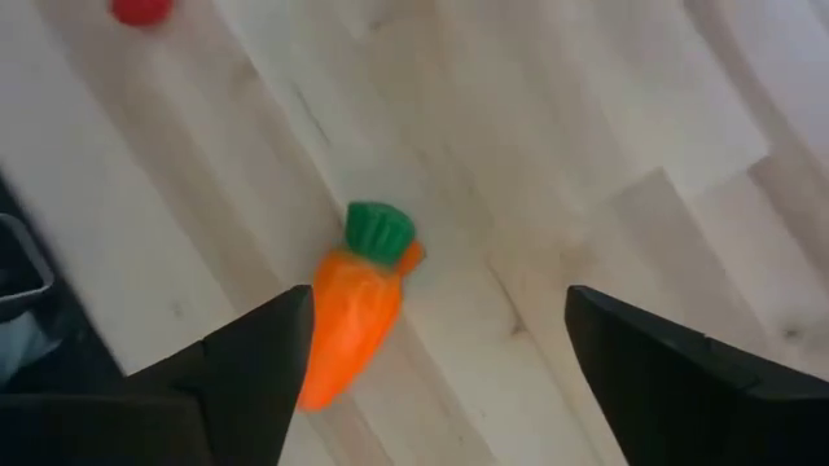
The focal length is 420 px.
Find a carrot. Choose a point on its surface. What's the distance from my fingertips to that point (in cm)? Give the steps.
Where the fingertips would meet: pixel (453, 303), depth: about 10.9 cm
Carrot: pixel (358, 278), depth: about 16.8 cm
Forward = object depth - fingertip depth = 16.8 - 10.9 = 5.9 cm
Right of the fingertips: about -3.2 cm
Down from the fingertips: about 0.0 cm
Distance = sqrt(forward^2 + right^2 + down^2) = sqrt(5.9^2 + (-3.2)^2 + 0.0^2) = 6.7 cm
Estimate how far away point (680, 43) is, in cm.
18.4
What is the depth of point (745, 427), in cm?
5.9
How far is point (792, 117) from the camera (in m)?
0.181
